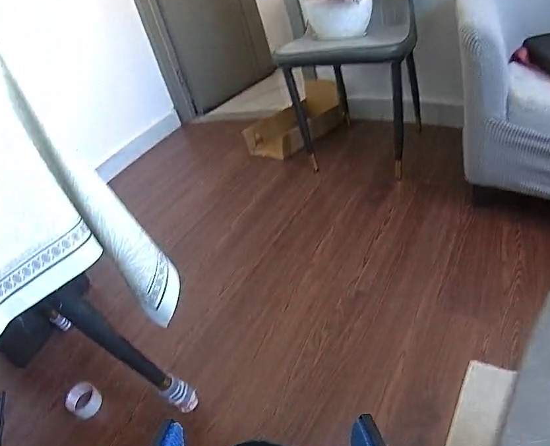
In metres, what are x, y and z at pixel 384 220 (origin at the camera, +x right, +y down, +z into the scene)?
(0.300, -0.015, 1.092)

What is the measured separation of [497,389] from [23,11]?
82.73 inches

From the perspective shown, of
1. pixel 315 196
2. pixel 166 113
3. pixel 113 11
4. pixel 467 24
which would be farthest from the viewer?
pixel 166 113

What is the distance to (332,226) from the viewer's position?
3.661 feet

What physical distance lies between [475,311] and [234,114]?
1698mm

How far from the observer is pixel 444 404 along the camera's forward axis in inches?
24.41

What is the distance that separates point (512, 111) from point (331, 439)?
804 millimetres

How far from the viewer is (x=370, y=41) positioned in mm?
1100

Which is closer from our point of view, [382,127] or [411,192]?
[411,192]

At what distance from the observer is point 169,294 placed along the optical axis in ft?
1.690

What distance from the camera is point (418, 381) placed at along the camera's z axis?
674 millimetres

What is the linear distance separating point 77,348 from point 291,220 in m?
0.706

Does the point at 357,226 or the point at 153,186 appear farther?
the point at 153,186

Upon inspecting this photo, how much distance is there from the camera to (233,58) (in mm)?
2425

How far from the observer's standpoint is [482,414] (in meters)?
0.580

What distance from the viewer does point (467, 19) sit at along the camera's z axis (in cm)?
73.3

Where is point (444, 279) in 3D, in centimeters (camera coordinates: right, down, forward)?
(38.7, 11.5, 86.6)

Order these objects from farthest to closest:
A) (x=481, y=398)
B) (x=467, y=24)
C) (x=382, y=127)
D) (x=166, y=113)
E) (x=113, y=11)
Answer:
(x=166, y=113), (x=113, y=11), (x=382, y=127), (x=467, y=24), (x=481, y=398)

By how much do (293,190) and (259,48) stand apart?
1676mm

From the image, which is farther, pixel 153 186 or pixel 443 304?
pixel 153 186

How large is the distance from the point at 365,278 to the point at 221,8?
206.6 cm

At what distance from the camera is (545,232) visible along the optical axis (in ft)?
2.998

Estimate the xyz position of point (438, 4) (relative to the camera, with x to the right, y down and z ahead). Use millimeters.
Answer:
(567, -818, 1214)
